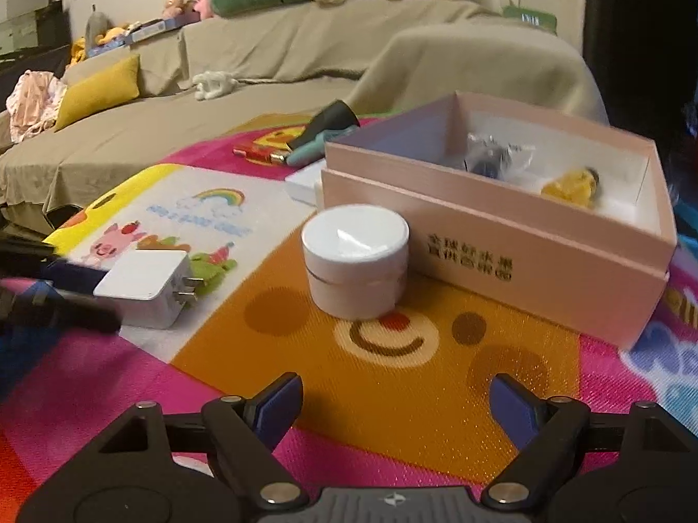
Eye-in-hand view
Input: In the picture, would the white round jar be moved right or left to get to the pink box at (x=589, y=271)?
Output: Right.
Input: Is the 2 centimetres finger gap wide enough to fit the white round jar?
Output: Nope.
